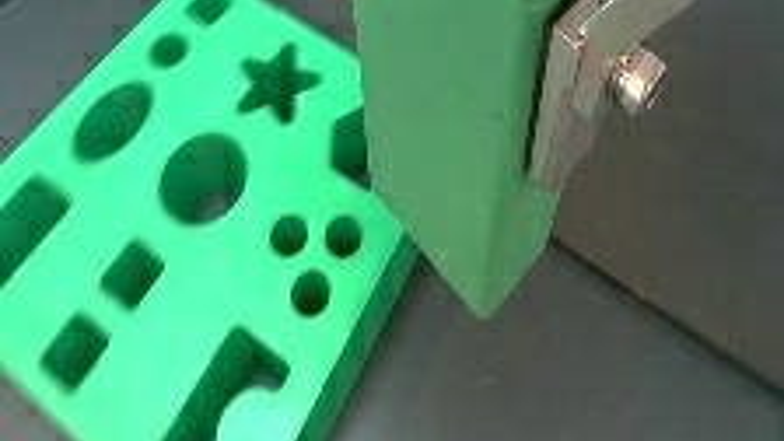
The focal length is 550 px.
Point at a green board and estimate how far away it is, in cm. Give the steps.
Position in the image: (201, 267)
Endpoints: (63, 106), (352, 382)
Apparent span = sqrt((352 - 63)**2 + (382 - 106)**2) = 400 px
True span ~ 23.0 cm
Depth = focal length * true span / apparent span = 550 * 23.0 / 400 = 31.6 cm
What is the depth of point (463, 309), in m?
0.353
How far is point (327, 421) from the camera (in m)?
0.303
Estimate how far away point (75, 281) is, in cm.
29.7
